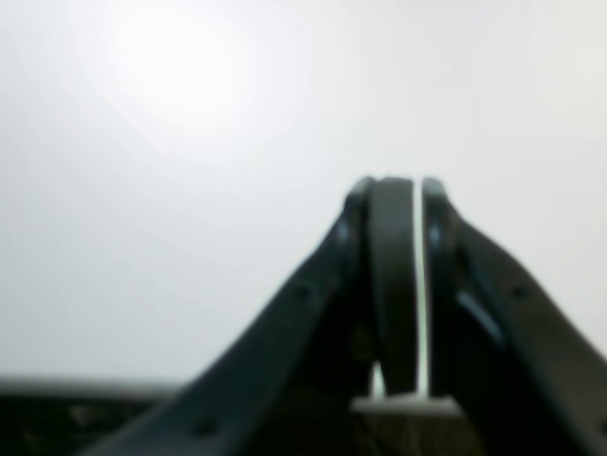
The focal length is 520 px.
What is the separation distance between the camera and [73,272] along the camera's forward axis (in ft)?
0.779

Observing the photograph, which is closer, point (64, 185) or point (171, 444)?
point (171, 444)

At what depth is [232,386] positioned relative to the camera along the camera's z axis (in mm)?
67

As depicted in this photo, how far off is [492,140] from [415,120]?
0.113 ft

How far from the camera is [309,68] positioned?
23.3 centimetres

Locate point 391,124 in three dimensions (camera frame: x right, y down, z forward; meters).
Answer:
(0.038, -0.045, 0.222)

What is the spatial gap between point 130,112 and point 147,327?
9.1cm

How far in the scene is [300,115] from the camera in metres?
0.231

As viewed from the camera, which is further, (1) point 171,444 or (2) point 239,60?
(2) point 239,60

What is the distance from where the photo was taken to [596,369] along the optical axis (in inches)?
2.36

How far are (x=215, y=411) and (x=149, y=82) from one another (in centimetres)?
20.7

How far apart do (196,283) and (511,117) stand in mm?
151

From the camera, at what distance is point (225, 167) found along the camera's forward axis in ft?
0.764

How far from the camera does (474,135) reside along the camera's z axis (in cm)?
21.5

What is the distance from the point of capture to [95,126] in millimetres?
245

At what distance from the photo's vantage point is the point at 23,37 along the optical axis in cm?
25.7

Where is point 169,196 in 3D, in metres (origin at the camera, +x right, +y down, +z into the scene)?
(-0.054, -0.013, 0.235)

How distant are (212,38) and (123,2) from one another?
0.043m

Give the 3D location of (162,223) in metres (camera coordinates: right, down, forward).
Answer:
(-0.056, -0.002, 0.234)

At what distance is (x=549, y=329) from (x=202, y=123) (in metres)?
0.195

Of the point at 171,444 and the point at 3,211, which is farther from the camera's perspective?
the point at 3,211
